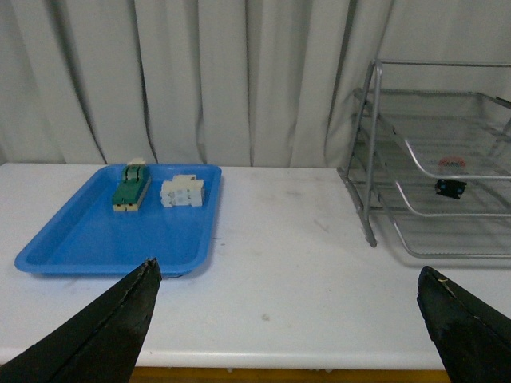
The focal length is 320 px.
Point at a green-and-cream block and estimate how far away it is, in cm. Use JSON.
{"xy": [130, 185], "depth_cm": 61.7}
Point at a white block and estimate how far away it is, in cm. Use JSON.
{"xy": [181, 192], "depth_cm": 59.6}
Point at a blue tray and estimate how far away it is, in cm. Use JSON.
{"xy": [79, 240], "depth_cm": 52.8}
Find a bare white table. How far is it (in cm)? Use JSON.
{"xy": [287, 264], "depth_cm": 48.0}
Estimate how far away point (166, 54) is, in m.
0.612
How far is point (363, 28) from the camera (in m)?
0.581
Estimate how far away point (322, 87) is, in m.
0.633
